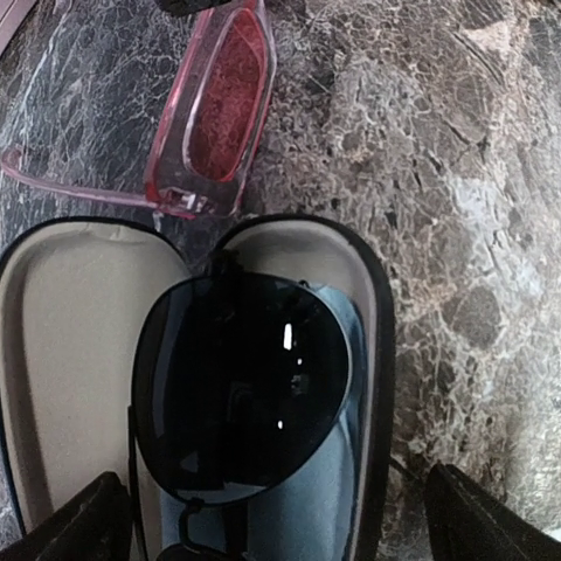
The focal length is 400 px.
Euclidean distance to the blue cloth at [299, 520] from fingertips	12 mm
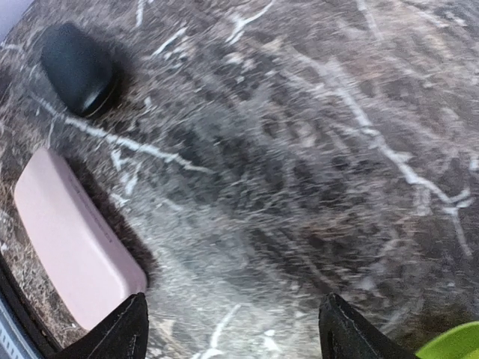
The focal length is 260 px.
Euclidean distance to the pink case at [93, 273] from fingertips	119 mm
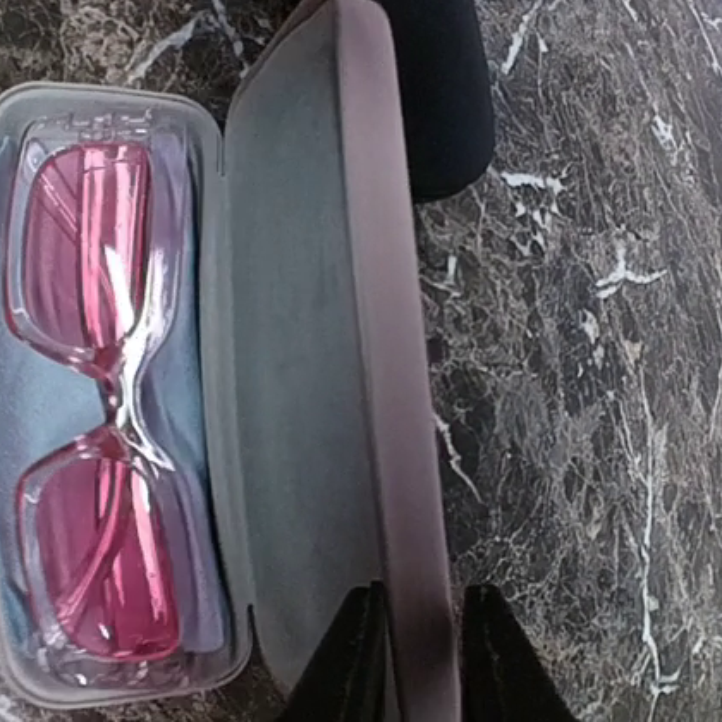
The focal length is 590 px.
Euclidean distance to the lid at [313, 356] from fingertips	52 mm
